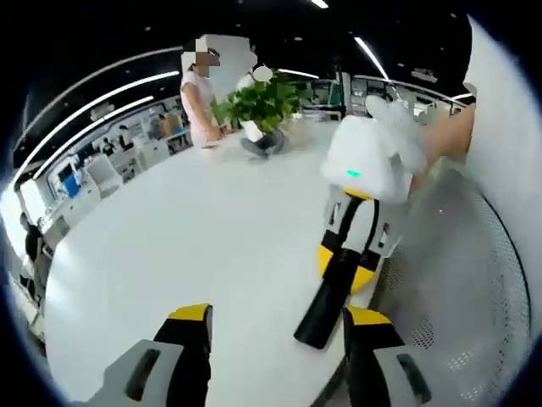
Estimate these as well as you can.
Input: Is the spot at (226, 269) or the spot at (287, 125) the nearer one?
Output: the spot at (226, 269)
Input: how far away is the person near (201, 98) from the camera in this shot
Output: 35.8 inches
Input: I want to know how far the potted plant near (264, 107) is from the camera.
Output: 22.8 inches
